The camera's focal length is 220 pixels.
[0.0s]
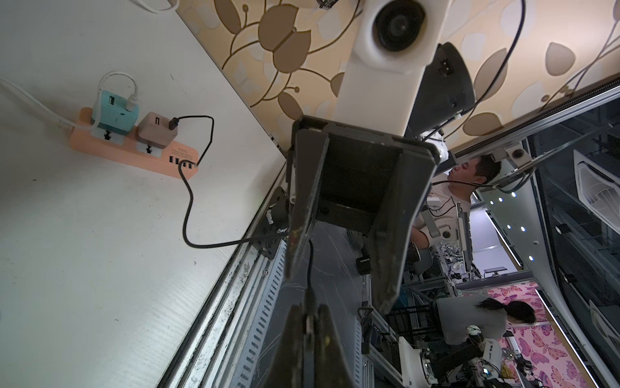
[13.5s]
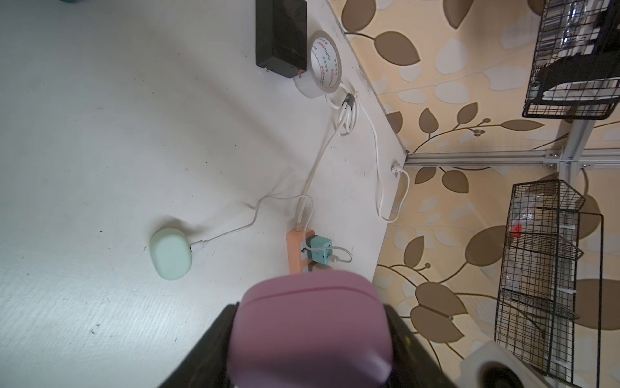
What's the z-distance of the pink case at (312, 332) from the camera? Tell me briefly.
Looks like 0.067 m.
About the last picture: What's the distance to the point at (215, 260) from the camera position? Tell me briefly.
0.323 m, roughly.
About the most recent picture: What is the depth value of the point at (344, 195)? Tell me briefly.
The camera is 0.544 m from the point at (344, 195).
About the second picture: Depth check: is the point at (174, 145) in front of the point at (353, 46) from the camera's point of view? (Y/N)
Y
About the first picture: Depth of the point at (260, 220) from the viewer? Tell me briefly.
0.513 m.
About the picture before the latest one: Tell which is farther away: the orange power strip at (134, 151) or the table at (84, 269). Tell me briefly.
The orange power strip is more distant.
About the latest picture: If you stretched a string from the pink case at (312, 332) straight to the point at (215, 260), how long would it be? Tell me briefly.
About 0.298 m apart.
